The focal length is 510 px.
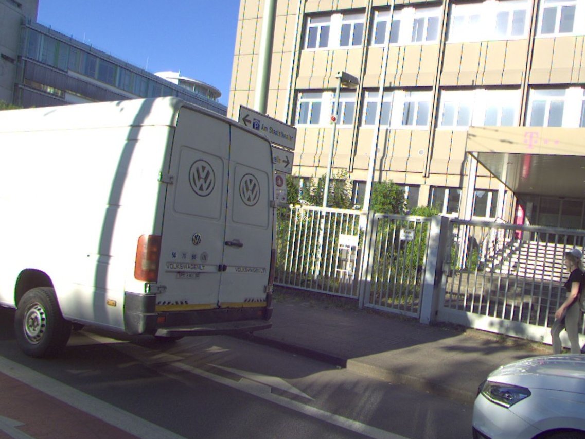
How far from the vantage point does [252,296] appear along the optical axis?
5.71 meters

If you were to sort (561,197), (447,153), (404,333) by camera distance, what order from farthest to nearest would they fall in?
(447,153), (561,197), (404,333)

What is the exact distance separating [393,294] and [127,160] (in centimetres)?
860

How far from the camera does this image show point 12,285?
223 inches

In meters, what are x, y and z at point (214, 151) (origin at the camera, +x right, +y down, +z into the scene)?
(-0.76, -0.65, 5.23)

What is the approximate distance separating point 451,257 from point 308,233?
3.64 m

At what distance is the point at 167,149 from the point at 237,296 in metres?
1.67

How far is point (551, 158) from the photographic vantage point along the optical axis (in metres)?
15.6

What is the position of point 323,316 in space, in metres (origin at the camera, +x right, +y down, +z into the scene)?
(0.58, 1.75, 9.45)

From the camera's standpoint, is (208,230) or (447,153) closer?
(208,230)

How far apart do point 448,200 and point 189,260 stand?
2397 centimetres

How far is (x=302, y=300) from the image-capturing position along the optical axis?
10824mm

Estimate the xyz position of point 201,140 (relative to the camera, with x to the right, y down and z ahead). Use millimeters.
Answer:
(-863, -736, 5119)

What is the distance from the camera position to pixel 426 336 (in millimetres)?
8345

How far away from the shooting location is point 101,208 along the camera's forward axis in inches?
197

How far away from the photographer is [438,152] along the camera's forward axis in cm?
2717

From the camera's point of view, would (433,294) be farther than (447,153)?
No

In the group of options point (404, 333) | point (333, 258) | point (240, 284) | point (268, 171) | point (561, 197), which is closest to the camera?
point (240, 284)

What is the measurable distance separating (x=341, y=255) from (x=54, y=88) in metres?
64.4

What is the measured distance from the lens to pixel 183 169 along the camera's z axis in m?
4.93

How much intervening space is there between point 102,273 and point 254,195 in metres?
1.74

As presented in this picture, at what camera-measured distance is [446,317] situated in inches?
362

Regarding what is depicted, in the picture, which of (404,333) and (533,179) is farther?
(533,179)
